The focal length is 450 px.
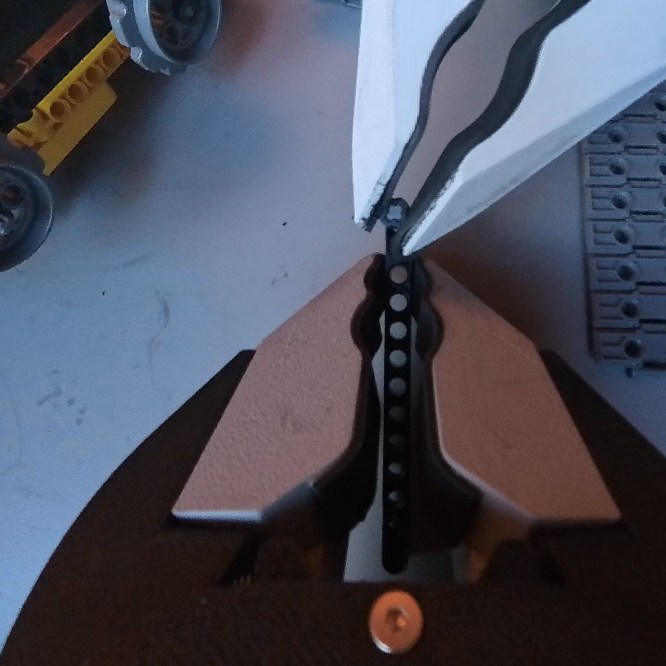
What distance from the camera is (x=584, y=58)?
7.2 centimetres

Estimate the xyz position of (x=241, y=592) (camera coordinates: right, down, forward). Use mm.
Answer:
(-10, 30, 56)

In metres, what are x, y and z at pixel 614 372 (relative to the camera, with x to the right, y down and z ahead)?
(0.090, 0.012, 0.132)

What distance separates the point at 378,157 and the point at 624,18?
0.049 metres

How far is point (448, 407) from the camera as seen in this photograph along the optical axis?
0.080 m

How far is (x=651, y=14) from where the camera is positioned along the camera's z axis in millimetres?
67

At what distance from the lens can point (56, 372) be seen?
0.168m

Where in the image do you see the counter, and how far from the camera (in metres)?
(155, 351), 0.163 metres

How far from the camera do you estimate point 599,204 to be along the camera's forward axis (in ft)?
0.440

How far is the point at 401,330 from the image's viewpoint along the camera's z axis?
4.95 inches

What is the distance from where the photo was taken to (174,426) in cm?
8.4

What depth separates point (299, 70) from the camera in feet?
0.564

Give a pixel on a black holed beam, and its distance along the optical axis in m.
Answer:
[396, 357], 0.126 m

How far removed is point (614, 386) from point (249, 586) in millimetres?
124
